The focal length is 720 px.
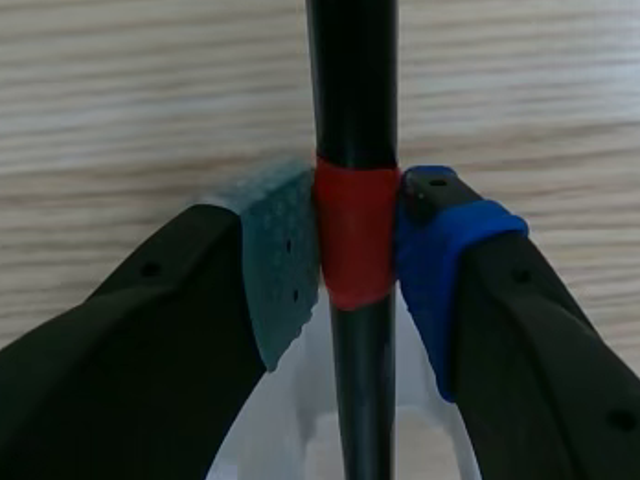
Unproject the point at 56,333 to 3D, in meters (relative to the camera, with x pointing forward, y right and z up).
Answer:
(0.076, -0.026, -0.009)

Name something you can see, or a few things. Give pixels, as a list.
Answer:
- red band (354, 232)

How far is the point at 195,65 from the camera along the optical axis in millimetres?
167

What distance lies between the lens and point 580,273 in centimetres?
20.0

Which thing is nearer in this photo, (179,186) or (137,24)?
(137,24)

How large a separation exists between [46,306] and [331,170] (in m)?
0.12

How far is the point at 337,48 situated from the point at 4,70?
10.2 cm

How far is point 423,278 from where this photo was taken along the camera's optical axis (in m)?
0.10

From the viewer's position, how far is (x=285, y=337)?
0.12 meters

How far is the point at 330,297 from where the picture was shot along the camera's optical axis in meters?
0.13

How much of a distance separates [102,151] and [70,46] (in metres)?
0.03

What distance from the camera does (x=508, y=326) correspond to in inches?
3.06

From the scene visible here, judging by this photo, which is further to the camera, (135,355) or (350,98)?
(350,98)

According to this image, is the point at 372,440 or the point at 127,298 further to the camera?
the point at 372,440

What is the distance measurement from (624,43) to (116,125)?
0.12m

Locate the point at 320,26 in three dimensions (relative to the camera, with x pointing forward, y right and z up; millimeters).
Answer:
(95, 0, 28)

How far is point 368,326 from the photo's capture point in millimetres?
127

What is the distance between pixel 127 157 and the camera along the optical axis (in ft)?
0.59
